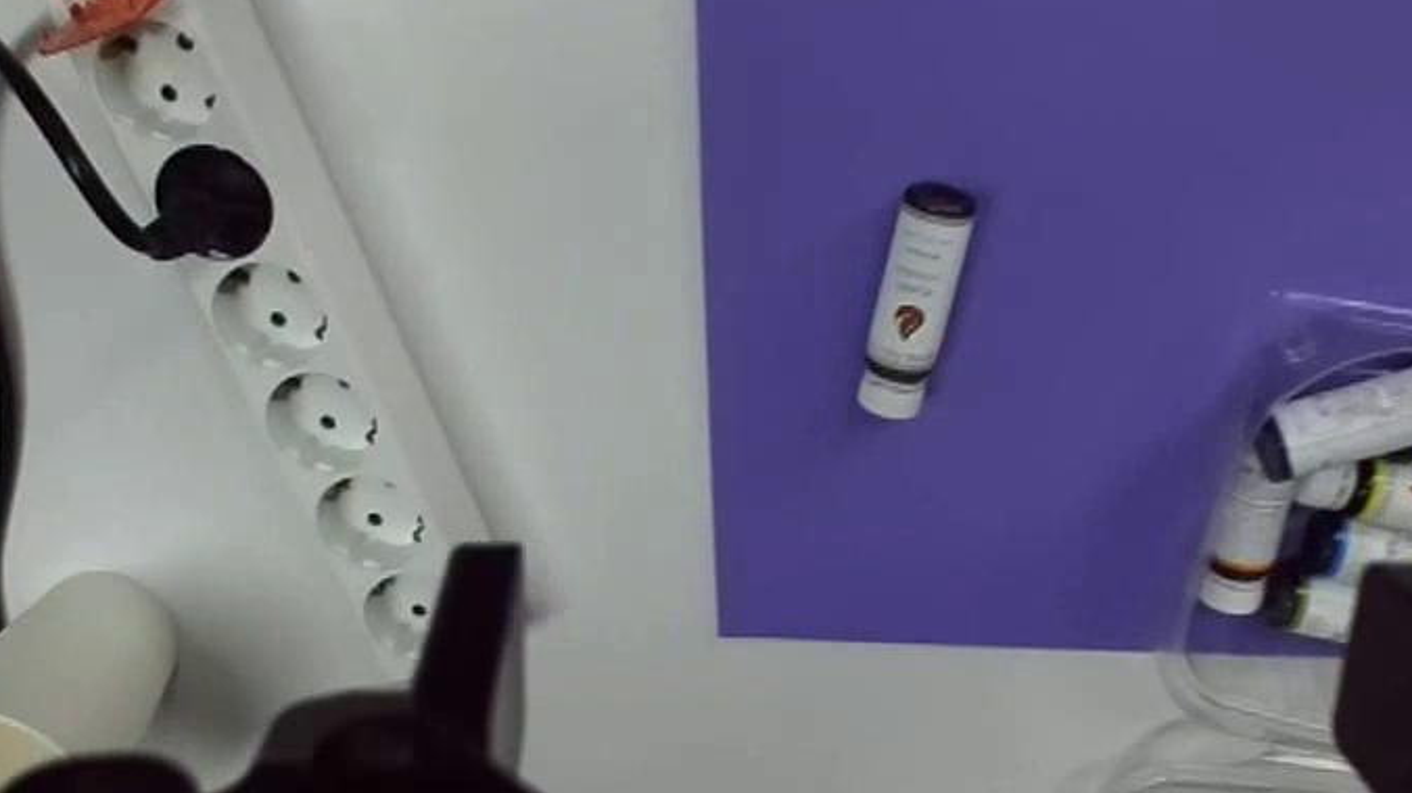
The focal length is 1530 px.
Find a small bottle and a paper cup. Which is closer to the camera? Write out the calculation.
Small bottle: pixel (930, 241), depth ≈ 49.1 cm
Paper cup: pixel (57, 689), depth ≈ 55.2 cm
Depths: 49.1 < 55.2
Closer to the camera: small bottle
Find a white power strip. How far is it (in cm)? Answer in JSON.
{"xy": [189, 78], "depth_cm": 49.7}
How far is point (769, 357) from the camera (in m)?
0.543
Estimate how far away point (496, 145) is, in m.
0.520
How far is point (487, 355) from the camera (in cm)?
55.7
